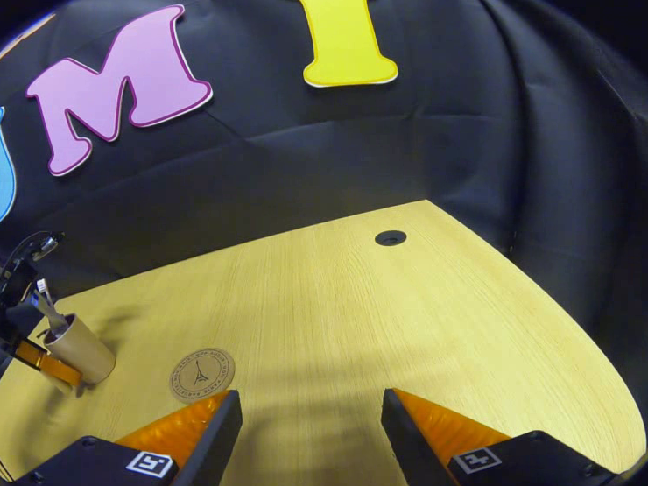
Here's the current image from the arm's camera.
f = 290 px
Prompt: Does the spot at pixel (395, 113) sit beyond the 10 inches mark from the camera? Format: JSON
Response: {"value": true}

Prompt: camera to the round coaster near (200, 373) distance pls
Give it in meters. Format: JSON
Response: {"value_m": 0.277}

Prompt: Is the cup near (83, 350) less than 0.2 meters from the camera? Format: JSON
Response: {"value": false}

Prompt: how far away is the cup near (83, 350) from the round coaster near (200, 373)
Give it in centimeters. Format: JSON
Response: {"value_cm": 19.6}

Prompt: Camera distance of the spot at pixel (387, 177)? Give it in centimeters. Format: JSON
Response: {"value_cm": 54.2}

